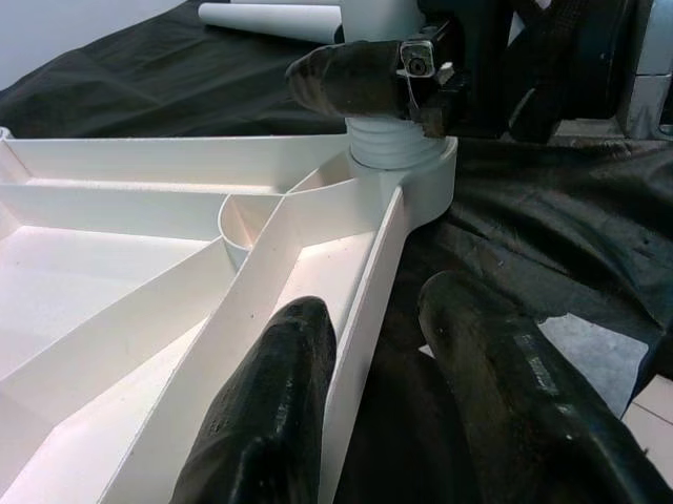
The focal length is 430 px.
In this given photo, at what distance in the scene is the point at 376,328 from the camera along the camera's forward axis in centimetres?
15.6

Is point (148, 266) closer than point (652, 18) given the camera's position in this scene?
No

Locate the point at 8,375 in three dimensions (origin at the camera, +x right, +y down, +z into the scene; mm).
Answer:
(-113, 42, 146)

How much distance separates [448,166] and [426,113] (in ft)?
0.161

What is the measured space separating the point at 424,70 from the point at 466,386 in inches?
3.76

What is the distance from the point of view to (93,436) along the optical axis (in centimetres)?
15.4

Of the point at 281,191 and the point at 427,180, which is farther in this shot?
the point at 281,191

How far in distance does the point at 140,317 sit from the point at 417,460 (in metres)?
0.115

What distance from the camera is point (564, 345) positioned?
0.502 ft

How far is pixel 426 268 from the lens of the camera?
0.188 meters

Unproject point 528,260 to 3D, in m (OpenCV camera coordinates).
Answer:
(0.081, 0.003, 0.181)

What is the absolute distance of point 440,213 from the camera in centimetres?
19.7

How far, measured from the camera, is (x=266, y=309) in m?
0.172

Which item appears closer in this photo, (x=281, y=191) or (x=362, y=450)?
(x=362, y=450)

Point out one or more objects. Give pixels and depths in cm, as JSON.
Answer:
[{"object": "threaded collar", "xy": [393, 147], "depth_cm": 17.2}]

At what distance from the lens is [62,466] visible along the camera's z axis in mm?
148

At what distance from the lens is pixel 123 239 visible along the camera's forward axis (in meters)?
0.236

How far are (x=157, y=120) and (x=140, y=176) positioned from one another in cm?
9.9
